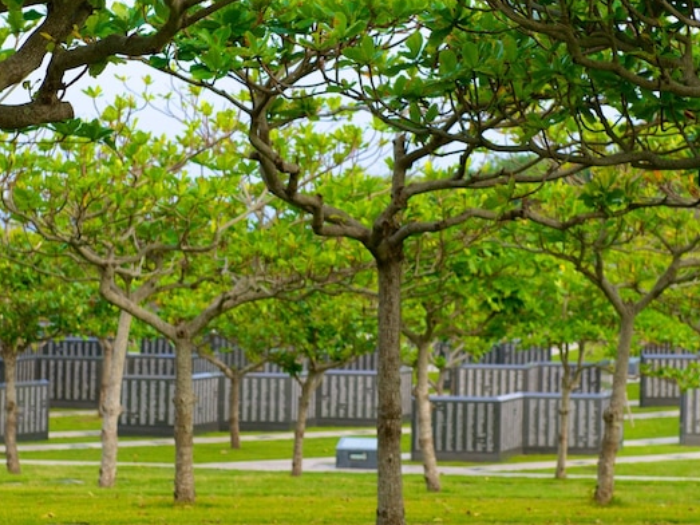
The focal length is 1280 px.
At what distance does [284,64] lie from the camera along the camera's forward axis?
430 inches

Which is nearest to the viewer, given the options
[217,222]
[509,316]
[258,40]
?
[258,40]

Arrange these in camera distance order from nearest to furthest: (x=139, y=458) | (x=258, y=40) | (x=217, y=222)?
(x=258, y=40)
(x=217, y=222)
(x=139, y=458)

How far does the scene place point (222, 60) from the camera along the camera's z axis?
9269 millimetres

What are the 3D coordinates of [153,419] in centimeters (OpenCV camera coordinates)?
(-566, 453, 3686)

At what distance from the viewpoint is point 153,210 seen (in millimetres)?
16587

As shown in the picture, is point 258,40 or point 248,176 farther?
point 248,176

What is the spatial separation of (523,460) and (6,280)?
1442 cm

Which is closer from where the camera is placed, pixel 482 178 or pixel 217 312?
pixel 482 178

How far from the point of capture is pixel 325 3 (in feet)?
32.0

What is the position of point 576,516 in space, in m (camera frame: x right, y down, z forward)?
(2.95, 3.31, 16.76)

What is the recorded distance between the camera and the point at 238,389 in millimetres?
33157

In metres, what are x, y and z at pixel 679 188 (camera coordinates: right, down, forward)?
(4.20, -0.95, 16.44)

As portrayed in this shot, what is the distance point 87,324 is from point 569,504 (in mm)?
11897

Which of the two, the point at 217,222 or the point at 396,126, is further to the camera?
the point at 217,222

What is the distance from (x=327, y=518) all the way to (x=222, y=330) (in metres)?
13.4

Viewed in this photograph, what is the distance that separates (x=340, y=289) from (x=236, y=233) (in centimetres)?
163

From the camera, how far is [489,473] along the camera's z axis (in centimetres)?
2828

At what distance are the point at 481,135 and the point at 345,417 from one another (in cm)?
2869

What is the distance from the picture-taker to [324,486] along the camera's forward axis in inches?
952

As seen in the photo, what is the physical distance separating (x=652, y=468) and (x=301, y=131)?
51.0 ft

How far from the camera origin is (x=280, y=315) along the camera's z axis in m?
24.4

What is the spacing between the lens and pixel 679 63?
28.5 ft
